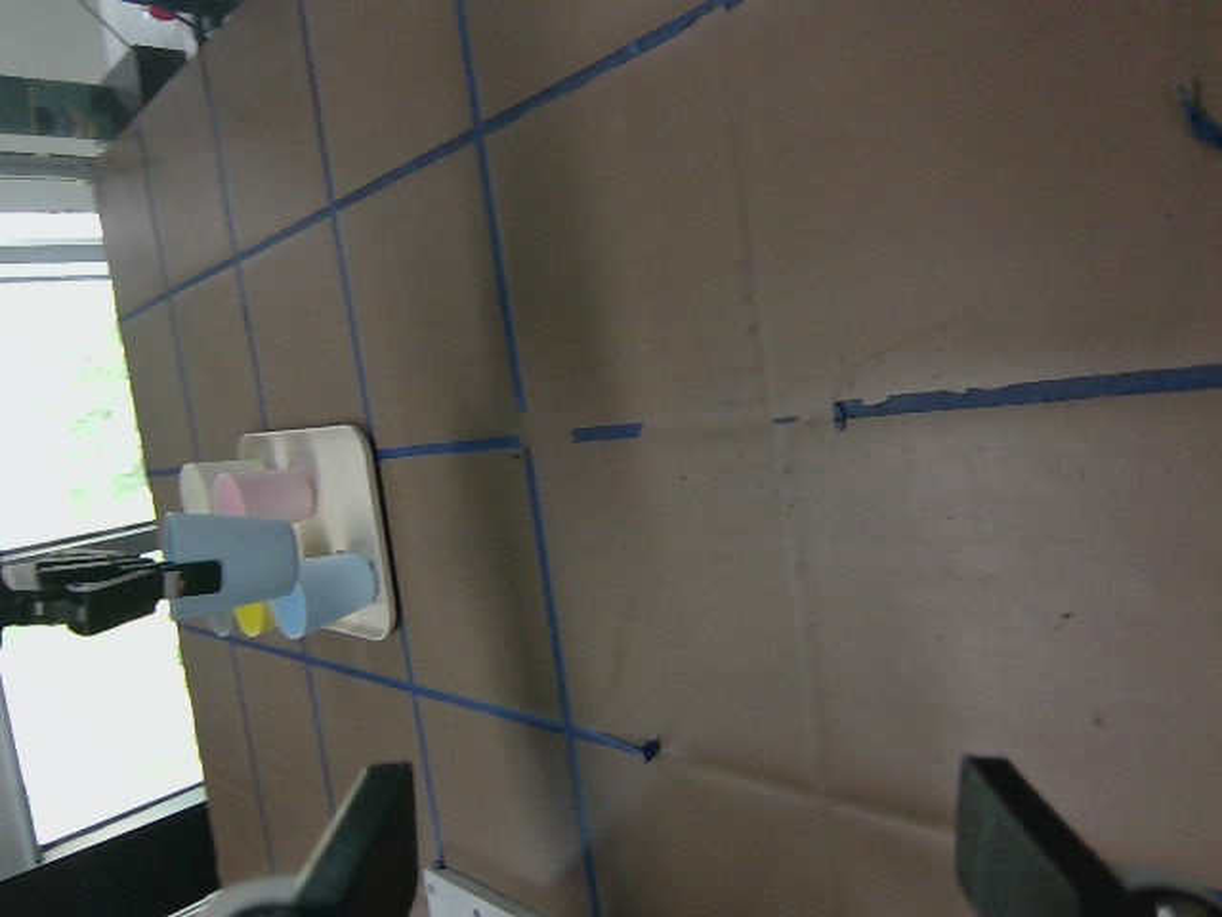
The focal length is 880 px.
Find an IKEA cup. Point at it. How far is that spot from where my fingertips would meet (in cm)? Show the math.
Where the fingertips would meet: pixel (682, 784), depth ≈ 16.0 cm
IKEA cup: pixel (337, 587), depth ≈ 87.0 cm
Forward = object depth - fingertip depth = 87.0 - 16.0 = 71.0 cm
Right of the fingertips ≈ -29.2 cm
Down from the fingertips ≈ 7.3 cm
Distance = sqrt(forward^2 + right^2 + down^2) = sqrt(71.0^2 + (-29.2)^2 + 7.3^2) = 77.1 cm
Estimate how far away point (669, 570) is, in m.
0.599
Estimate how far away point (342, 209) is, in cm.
80.2
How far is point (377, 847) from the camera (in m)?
0.122
